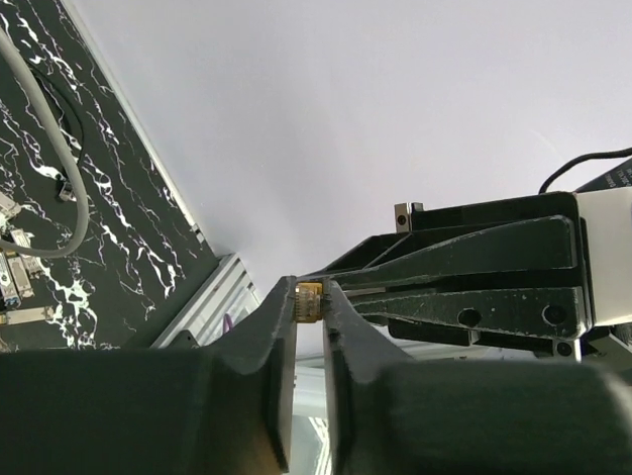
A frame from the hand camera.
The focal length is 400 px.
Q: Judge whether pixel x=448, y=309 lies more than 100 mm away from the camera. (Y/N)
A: Y
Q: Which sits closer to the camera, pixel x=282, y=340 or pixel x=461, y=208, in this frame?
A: Pixel x=282, y=340
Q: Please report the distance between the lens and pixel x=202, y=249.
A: 717 mm
